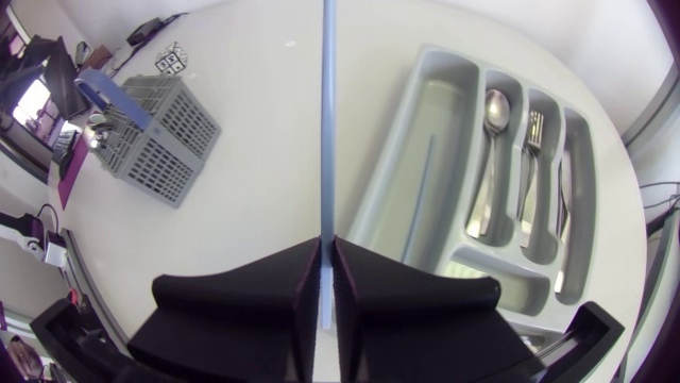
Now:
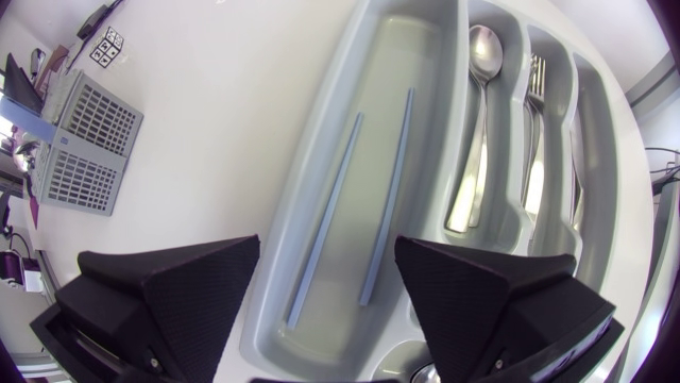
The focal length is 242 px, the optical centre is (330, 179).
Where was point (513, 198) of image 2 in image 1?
[511, 216]
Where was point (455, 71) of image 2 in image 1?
[473, 126]
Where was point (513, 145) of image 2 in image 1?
[512, 178]
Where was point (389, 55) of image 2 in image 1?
[428, 112]
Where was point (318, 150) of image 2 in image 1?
[384, 173]
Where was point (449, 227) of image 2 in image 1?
[468, 234]
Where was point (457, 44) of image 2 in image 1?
[476, 105]
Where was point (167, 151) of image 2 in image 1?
[246, 163]
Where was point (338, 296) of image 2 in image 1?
hidden
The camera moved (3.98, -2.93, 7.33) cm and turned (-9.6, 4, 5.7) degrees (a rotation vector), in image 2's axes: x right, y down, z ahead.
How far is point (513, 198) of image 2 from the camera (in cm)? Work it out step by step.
Match in image 1: (511, 216)
Lens distortion: too large to triangulate
Depth ~ 13.6 cm
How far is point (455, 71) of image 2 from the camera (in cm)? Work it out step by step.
Match in image 1: (473, 126)
Lens distortion: too large to triangulate
Depth ~ 13.6 cm
